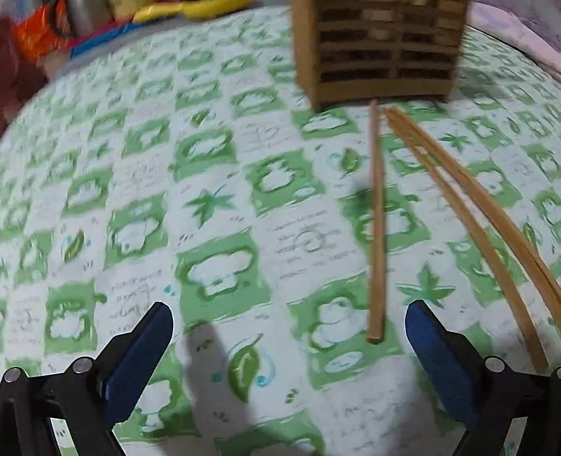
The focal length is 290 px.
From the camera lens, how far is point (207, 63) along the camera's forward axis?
290 mm

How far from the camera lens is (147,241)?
153mm

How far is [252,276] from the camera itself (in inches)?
5.46

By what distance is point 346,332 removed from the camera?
0.394 ft

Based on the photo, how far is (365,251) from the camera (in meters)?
0.14

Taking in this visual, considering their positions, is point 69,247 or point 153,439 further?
point 69,247

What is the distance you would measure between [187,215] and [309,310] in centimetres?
8.7

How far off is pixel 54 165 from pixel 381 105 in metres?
0.30

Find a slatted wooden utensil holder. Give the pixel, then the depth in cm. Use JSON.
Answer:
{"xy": [383, 20], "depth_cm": 16.0}

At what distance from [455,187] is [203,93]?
22.8cm

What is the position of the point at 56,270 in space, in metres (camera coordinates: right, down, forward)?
(-0.145, 0.028, 0.144)

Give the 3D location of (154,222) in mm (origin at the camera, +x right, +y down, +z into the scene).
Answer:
(-75, -3, 161)

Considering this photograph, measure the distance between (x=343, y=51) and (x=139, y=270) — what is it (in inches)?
7.81

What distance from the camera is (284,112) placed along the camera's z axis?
217 millimetres

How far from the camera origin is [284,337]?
0.12m

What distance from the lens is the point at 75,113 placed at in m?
0.27

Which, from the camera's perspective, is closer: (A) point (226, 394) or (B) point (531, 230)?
(A) point (226, 394)

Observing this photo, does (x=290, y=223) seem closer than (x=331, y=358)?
No
